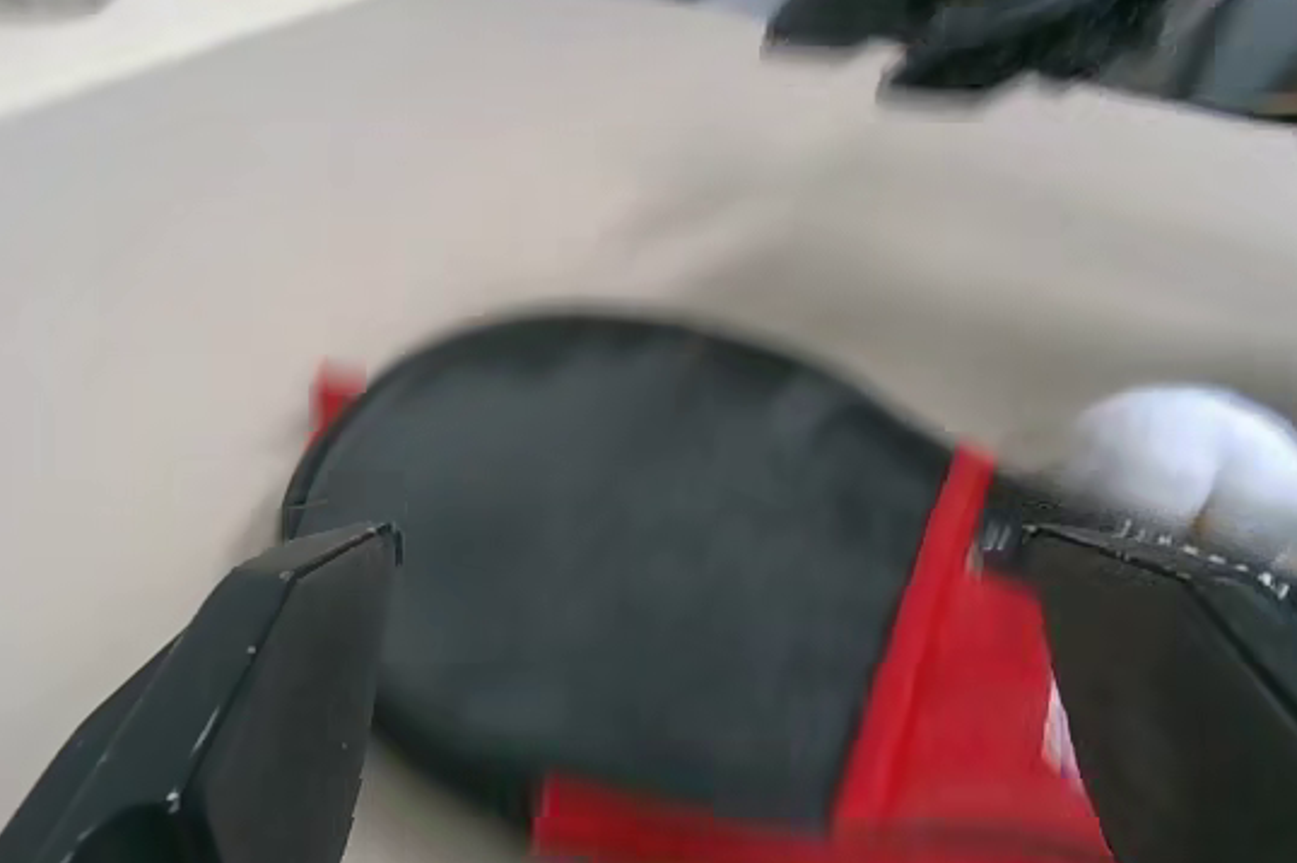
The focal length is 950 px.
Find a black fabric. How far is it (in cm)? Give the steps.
Position in the image: (661, 519)
Edges: (306, 458), (878, 656)
Apparent size = sqrt((878 - 306)^2 + (656 - 458)^2) = 605 px
True size: about 15.8 cm
Depth = focal length * true size / apparent size = 950 * 15.8 / 605 = 24.8 cm
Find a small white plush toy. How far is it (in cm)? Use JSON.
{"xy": [1201, 464], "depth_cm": 25.3}
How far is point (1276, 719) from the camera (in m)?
0.064
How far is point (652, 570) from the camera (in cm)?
23.7
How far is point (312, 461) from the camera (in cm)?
25.8
